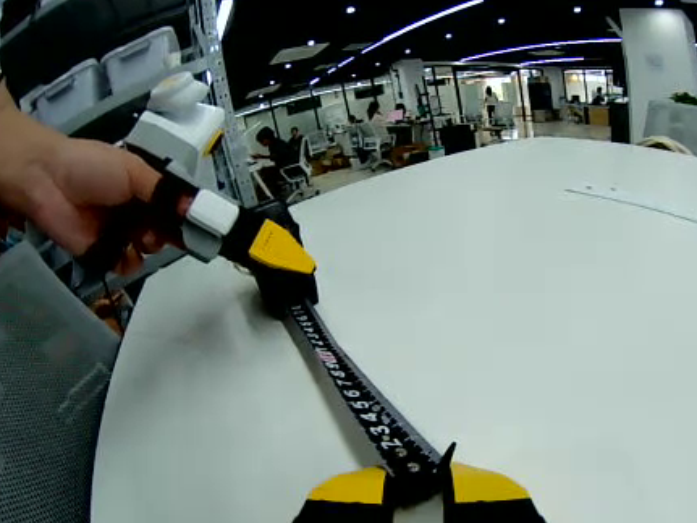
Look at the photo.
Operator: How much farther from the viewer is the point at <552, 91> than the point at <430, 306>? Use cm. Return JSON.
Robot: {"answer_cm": 468.9}
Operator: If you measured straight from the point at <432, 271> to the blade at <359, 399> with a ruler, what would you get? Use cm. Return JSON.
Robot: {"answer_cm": 14.9}
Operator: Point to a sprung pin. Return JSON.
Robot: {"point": null}
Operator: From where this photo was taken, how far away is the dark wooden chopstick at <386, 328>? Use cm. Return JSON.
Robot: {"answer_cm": null}
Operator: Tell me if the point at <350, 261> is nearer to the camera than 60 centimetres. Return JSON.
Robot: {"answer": true}
